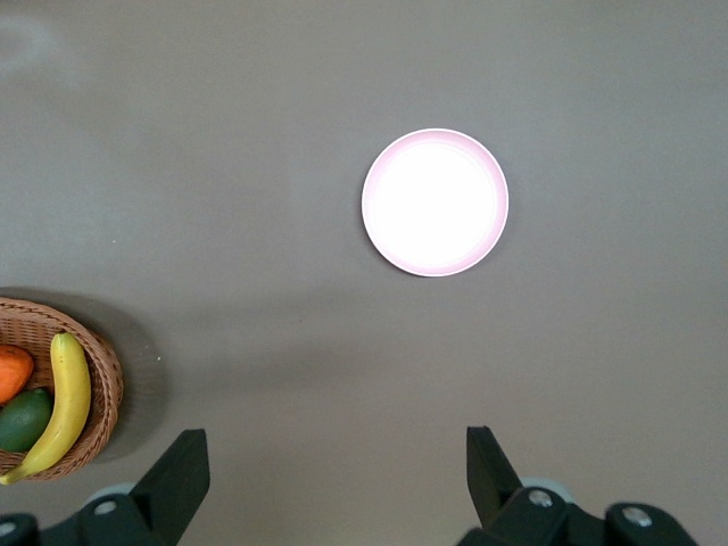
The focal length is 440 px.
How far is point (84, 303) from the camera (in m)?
0.631
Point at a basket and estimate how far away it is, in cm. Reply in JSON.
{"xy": [29, 324], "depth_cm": 61.7}
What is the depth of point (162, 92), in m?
0.598
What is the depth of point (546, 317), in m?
0.629
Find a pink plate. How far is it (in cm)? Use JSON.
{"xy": [436, 190], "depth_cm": 60.1}
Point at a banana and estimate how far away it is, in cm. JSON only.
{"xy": [72, 404], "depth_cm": 59.1}
